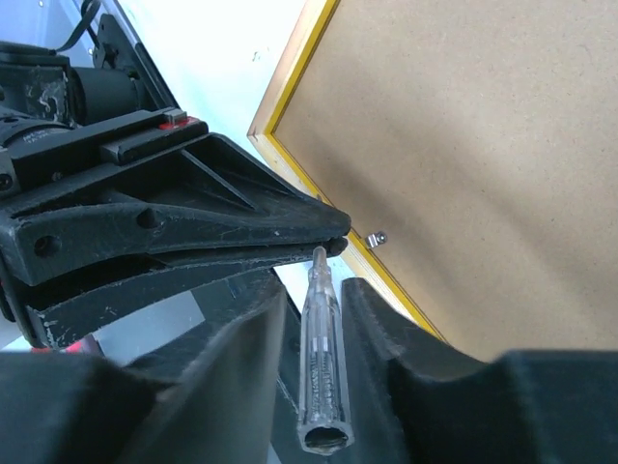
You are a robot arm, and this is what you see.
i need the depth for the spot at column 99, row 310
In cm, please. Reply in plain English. From the viewpoint of this photo, the spot at column 99, row 310 is 15.9 centimeters away.
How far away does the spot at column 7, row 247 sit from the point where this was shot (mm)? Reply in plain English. From the lens, the spot at column 7, row 247 is about 131 millimeters away.
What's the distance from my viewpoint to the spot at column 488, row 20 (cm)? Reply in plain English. Relative to the camera, the spot at column 488, row 20 sits at a depth of 19.3 centimeters.
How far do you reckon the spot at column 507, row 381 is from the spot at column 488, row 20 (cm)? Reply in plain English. A string stretched from the spot at column 507, row 381 to the spot at column 488, row 20 would measure 20.8 centimeters.
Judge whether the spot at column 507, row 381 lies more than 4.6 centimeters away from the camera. no
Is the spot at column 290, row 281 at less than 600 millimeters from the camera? yes
